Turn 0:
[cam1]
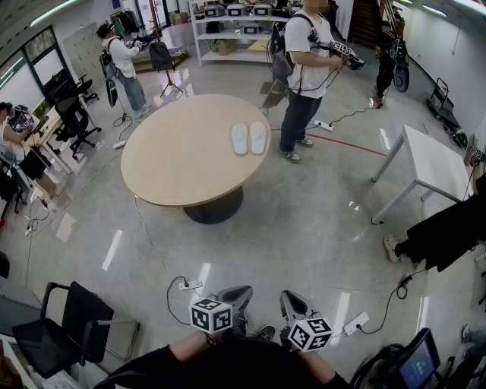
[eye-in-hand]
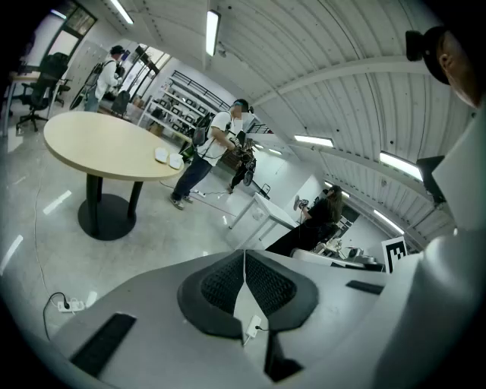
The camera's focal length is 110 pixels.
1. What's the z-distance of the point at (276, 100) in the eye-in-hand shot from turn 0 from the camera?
8.4 feet.
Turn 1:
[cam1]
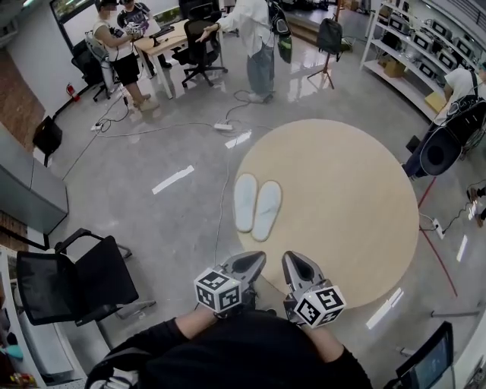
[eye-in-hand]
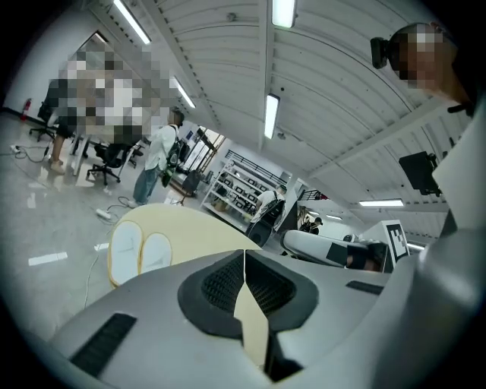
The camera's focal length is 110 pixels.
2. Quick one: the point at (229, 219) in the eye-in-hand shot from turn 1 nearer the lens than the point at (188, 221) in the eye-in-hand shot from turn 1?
No.
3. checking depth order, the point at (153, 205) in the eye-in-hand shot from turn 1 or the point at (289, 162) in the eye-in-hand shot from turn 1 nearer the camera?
The point at (153, 205) in the eye-in-hand shot from turn 1.
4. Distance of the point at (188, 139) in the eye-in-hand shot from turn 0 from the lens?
7.5 feet.
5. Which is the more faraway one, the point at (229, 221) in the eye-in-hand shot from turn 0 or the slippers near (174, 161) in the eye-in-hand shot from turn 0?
The point at (229, 221) in the eye-in-hand shot from turn 0.
